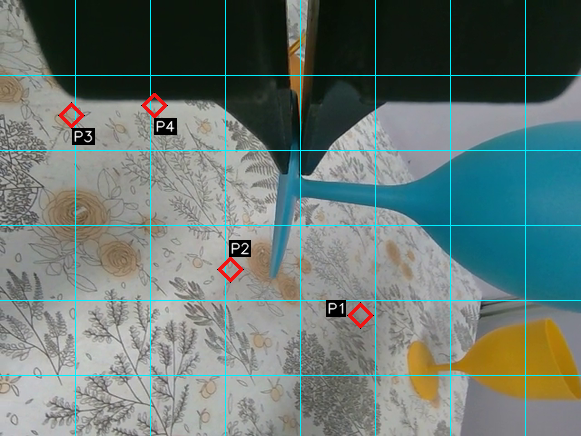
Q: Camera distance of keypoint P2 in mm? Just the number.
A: 325
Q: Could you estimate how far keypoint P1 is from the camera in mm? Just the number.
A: 432
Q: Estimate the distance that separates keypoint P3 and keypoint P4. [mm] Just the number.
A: 77
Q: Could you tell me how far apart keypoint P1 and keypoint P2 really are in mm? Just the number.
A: 193
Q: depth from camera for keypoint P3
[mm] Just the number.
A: 275
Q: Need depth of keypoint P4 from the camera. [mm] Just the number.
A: 334
